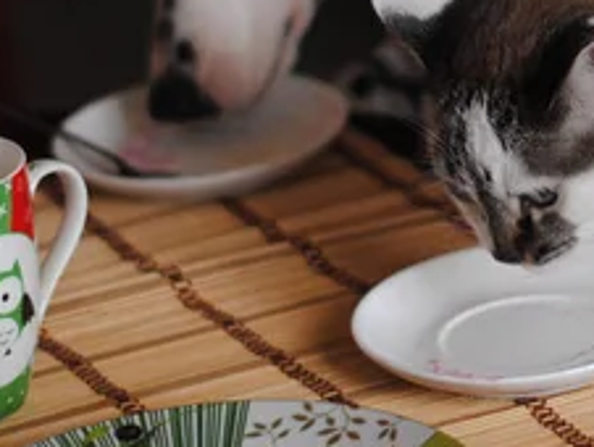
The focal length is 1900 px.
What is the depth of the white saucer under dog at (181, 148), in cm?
128.4
